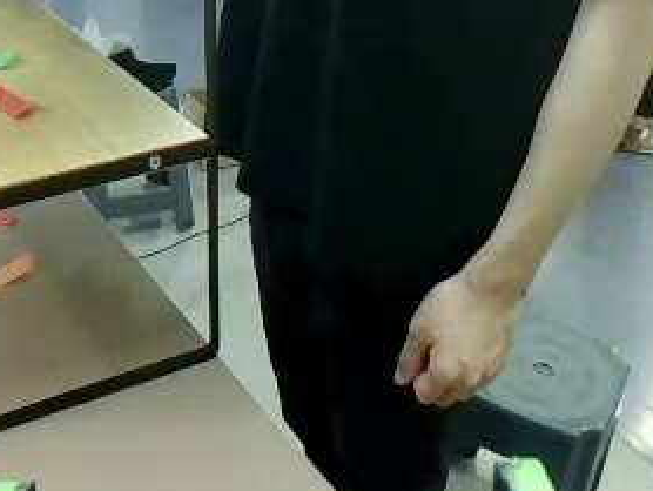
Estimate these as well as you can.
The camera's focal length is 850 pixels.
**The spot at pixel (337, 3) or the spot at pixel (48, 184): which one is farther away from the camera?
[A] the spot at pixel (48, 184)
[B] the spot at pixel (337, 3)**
[B]

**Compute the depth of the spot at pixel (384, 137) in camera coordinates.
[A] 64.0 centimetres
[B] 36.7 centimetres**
[A]

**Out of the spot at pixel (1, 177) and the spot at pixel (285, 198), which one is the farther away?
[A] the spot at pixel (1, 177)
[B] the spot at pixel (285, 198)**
[B]

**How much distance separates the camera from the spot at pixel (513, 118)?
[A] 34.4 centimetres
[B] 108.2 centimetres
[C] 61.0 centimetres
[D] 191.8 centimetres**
[C]

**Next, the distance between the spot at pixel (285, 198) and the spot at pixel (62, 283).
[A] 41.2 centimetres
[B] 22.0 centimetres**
[B]

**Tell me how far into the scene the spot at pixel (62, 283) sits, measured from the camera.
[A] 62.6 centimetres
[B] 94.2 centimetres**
[A]

